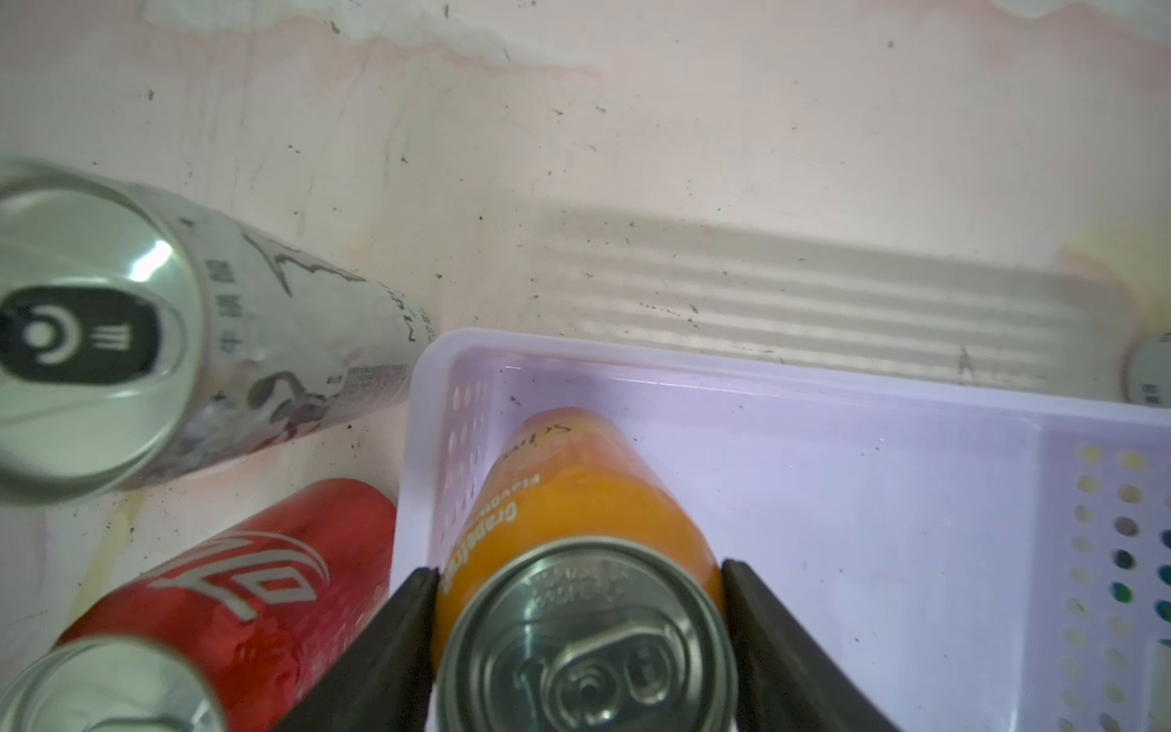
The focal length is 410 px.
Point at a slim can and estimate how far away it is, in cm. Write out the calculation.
Pixel: (579, 636)
Opposite edges: (444, 570), (719, 570)
Span in pixels = 719 - 444 = 275 px
Real span ≈ 5.7 cm
Distance = focal length · real span / span in pixels = 410 · 5.7 / 275 = 8.5 cm
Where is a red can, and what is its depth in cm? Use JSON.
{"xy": [205, 646], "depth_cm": 10.4}
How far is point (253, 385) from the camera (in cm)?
8.2
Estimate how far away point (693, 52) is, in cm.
22.5
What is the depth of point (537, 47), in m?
0.219
